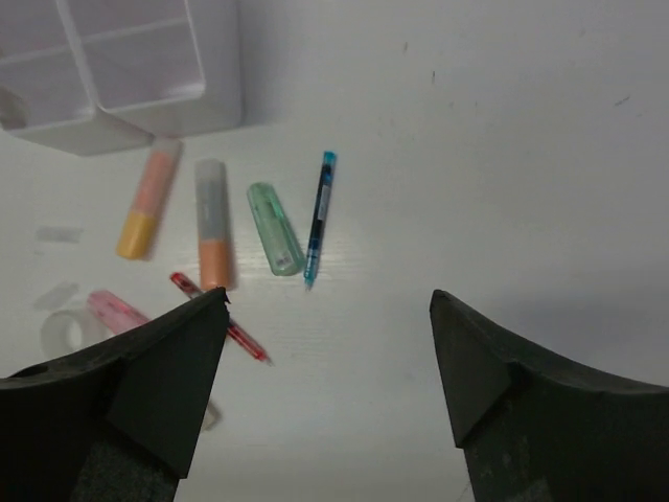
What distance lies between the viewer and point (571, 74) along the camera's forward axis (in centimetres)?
32.7

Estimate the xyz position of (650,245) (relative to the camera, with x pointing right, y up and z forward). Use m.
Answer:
(0.234, 0.002, 0.310)

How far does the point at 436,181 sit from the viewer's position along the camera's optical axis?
34.1 cm

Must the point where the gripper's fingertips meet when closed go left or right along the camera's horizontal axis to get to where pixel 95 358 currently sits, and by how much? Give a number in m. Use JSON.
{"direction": "left", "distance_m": 0.046}

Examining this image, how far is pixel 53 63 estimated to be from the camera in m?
0.32

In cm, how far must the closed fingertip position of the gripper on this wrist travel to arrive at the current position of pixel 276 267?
20.5

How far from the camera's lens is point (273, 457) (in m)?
0.35

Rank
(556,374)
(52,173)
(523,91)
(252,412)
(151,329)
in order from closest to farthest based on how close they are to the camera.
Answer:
(556,374), (151,329), (523,91), (252,412), (52,173)

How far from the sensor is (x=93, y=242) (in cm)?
39.6

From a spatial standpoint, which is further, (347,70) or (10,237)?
(10,237)

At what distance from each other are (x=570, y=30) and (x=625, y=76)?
0.188ft

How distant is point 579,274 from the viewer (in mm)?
317

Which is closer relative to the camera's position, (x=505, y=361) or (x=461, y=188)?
(x=505, y=361)

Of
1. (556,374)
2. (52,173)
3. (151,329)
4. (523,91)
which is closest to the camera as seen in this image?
(556,374)

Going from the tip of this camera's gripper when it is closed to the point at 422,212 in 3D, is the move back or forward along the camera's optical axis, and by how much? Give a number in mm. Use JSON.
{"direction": "forward", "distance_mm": 192}

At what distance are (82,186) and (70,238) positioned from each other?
53 mm

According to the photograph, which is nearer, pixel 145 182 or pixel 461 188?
pixel 461 188

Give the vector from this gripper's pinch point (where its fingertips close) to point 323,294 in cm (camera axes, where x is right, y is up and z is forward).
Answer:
(-1.1, -2.1, 20.3)

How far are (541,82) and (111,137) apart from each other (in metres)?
0.37

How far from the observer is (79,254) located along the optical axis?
39.8cm

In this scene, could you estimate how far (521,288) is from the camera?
32.4 cm

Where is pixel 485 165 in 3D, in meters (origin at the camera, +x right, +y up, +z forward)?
(0.116, 0.067, 0.335)

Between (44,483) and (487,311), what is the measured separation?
1.015ft

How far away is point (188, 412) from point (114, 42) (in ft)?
1.01

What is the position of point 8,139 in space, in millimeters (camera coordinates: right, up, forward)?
(-348, 113, 422)

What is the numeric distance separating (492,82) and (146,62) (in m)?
0.29

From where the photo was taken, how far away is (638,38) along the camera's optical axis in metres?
0.32
